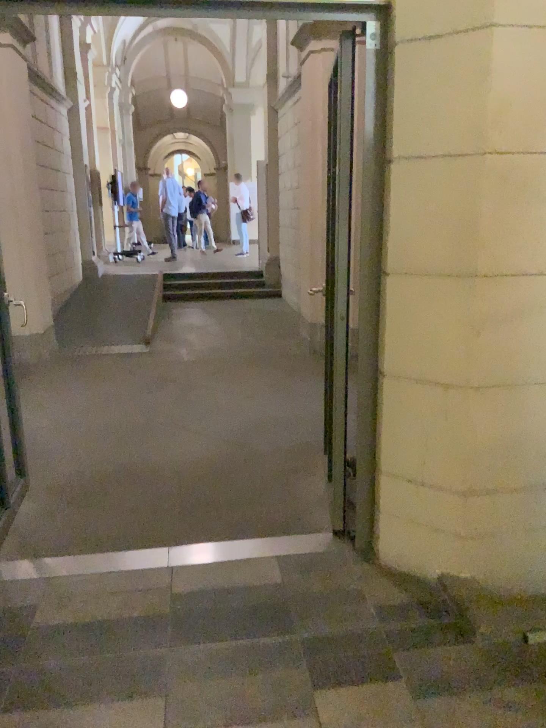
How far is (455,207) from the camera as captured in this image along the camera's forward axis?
2094 mm

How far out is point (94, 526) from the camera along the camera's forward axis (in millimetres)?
2916

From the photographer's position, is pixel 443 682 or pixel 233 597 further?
pixel 233 597

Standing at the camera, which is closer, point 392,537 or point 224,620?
point 224,620

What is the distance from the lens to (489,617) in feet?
7.23

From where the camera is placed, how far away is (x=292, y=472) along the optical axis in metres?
3.50

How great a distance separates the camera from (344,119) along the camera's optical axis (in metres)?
2.87

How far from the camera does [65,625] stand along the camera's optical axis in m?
2.22

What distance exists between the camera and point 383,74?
7.36ft

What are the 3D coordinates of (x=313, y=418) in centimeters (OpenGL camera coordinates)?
(30, -45, -442)

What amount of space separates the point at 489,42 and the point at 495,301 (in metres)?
0.84

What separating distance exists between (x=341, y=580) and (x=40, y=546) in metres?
1.36

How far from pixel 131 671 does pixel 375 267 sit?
169 centimetres

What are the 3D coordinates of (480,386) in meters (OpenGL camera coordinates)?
(0.76, -0.11, -2.21)

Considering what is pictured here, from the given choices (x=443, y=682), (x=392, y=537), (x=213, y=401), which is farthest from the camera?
(x=213, y=401)

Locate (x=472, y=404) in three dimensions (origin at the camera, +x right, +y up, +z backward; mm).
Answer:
(734, -175, -2225)

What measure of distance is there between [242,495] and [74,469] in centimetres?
104

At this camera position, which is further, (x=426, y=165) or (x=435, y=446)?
(x=435, y=446)

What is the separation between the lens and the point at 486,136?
2.01 meters

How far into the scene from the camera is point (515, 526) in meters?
2.37

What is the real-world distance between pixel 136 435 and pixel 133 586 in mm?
1726

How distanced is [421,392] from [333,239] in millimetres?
1198

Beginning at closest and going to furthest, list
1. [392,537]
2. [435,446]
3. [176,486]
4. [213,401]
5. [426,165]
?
[426,165] → [435,446] → [392,537] → [176,486] → [213,401]
